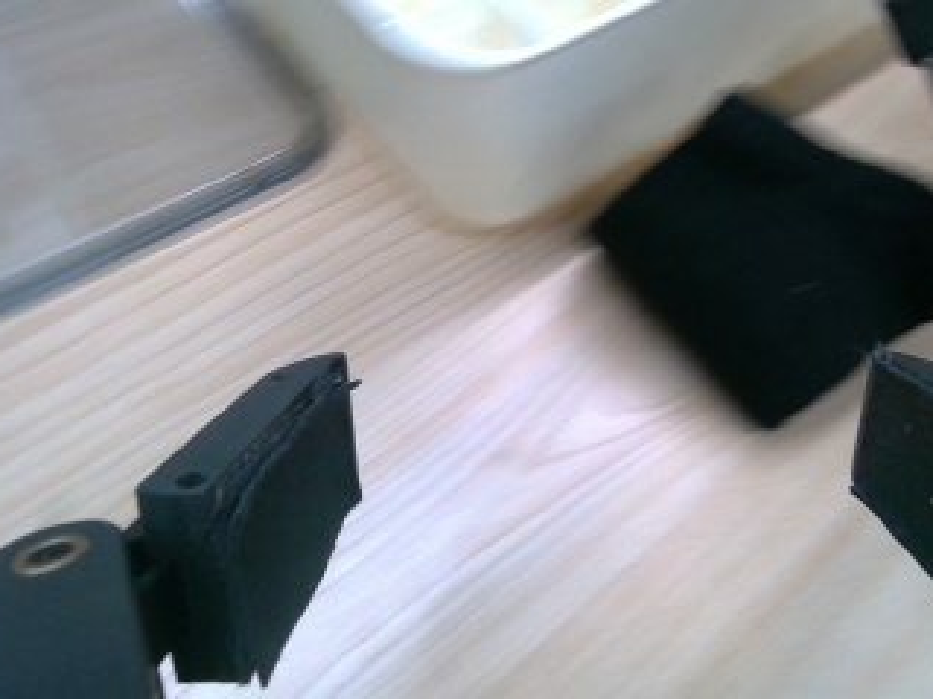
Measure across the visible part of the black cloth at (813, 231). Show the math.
Real span: about 7.6 cm
Opposite edges: (689, 345), (881, 170)
Span in the image = sqrt((881 - 689)^2 + (345 - 170)^2) = 260 px
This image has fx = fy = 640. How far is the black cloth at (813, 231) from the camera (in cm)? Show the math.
Distance from the camera = focal length * real span / span in the image = 640 * 7.6 / 260 = 18.7 cm
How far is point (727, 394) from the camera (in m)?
0.20
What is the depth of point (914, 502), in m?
0.08
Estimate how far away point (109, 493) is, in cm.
17.6
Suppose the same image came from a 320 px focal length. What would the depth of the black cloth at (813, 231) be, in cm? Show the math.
Distance from the camera = focal length * real span / span in the image = 320 * 7.6 / 260 = 9.4 cm
